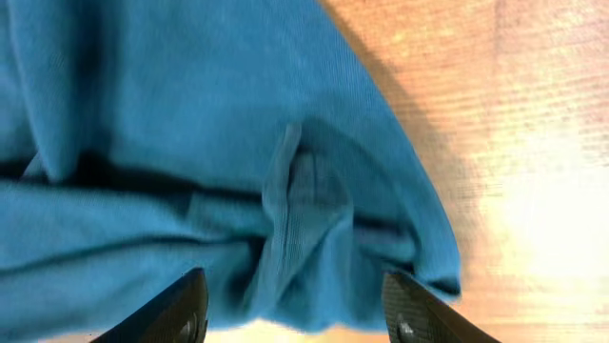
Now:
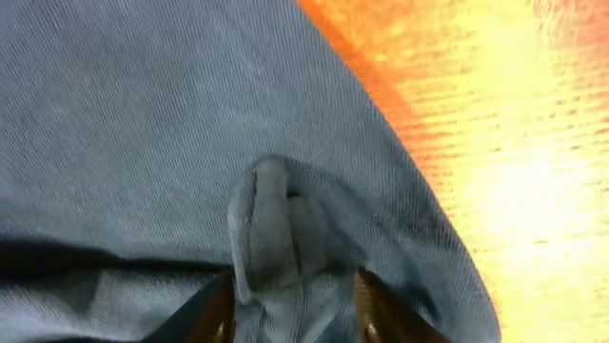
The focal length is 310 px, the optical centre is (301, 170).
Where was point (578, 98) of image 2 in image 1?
[527, 89]
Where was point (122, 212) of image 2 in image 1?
[204, 154]
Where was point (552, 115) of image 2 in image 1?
[509, 101]
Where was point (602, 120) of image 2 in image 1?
[546, 106]
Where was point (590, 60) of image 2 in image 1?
[535, 62]
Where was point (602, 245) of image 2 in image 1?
[548, 200]
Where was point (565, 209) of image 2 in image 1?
[519, 171]
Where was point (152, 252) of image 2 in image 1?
[222, 183]
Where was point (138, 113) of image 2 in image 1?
[221, 87]
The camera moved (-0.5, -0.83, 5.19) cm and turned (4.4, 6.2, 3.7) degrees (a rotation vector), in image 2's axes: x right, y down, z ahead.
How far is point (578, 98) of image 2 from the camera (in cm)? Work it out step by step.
In image 1: (527, 89)
Lens distortion: small
Corrected for the turn = (527, 89) rotated by (-4.4, -6.2, -3.7) degrees = (472, 106)
Shift in x = 472 - 578 = -106 px
Pixels from centre = 472 - 301 = 171 px
Depth = (focal length * move right - pixels from centre * move ahead) / shift = (310 * (-0.5) - 171 * 5.19) / (-106) = (-155 - 887.49) / (-106) = -1042.49 / (-106) = 9.8 cm
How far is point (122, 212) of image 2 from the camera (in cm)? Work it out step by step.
In image 1: (204, 154)
Lens distortion: small
Corrected for the turn = (204, 154) rotated by (-4.4, -6.2, -3.7) degrees = (166, 185)
Shift in x = 166 - 122 = 44 px
Pixels from centre = 166 - 301 = -135 px
Depth = (focal length * move right - pixels from centre * move ahead) / shift = (310 * (-0.5) - (-135) * 5.19) / 44 = (-155 - (-700.65)) / 44 = 545.65 / 44 = 12.4 cm
